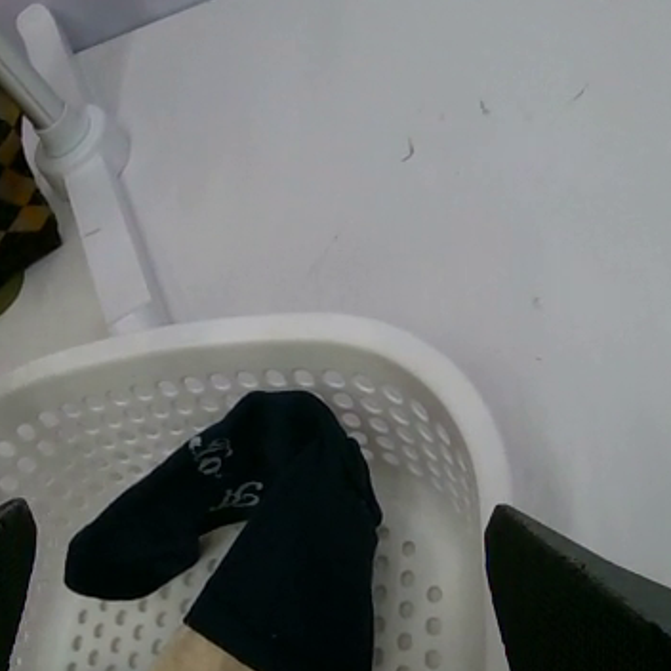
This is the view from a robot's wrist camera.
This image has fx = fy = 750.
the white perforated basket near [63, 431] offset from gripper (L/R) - left 8.5cm
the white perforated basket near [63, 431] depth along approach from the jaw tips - 12.0cm
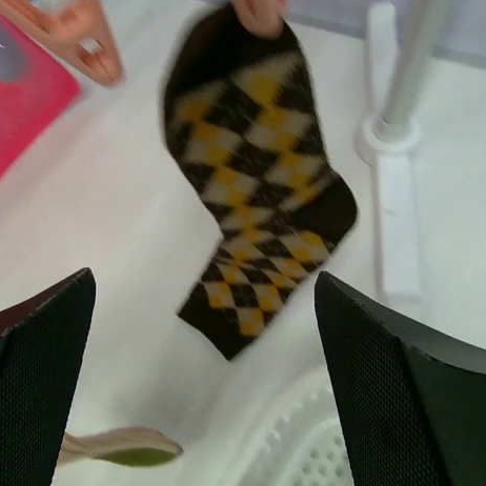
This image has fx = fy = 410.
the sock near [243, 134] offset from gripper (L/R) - right 1.7cm
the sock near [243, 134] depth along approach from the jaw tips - 7.4cm
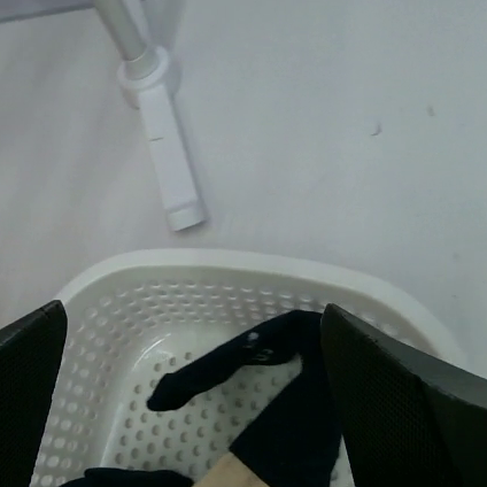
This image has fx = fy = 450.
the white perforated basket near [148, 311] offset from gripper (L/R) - left 3.2cm
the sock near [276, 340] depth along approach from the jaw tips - 4.3cm
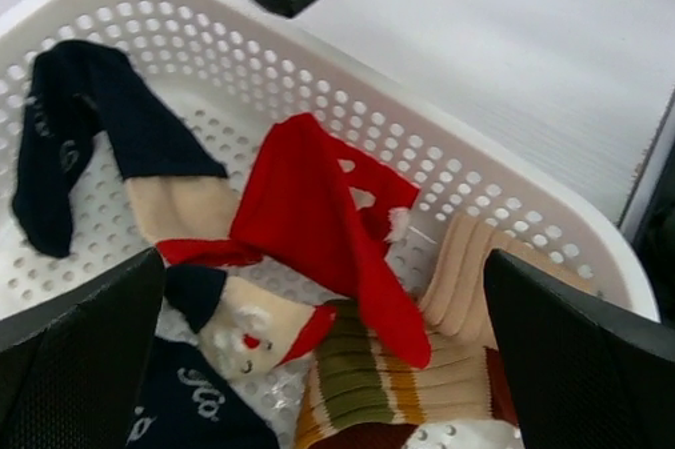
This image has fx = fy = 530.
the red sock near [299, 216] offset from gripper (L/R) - left 1.5cm
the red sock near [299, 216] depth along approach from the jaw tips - 9.0cm
